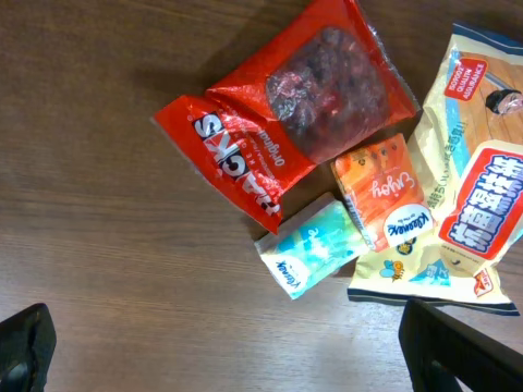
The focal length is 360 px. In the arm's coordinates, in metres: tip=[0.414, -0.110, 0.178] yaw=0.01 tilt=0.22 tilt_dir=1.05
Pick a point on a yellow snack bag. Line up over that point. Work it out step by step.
Yellow snack bag: pixel (494, 141)
Where the gripper would land: (201, 176)
Gap right in the picture ≈ 0.201 m
Gap up in the picture ≈ 0.032 m
Picture right, in the arm's axes = (cos(yaw), sin(yaw)) = (cos(0.01), sin(0.01)) = (1.000, 0.010)
Picture up, in the arm's axes = (-sin(yaw), cos(yaw)) = (-0.010, 1.000)
Move = gap right · picture right + gap up · picture up = 0.201 · (1.000, 0.010) + 0.032 · (-0.010, 1.000) = (0.201, 0.034) m
Target = tip + move = (0.414, -0.110) + (0.201, 0.034) = (0.615, -0.076) m
Length of the move = √(0.201² + 0.034²) = 0.204 m
Lined up before the move (within 0.02 m)? 0.204 ≥ 0.02, so no
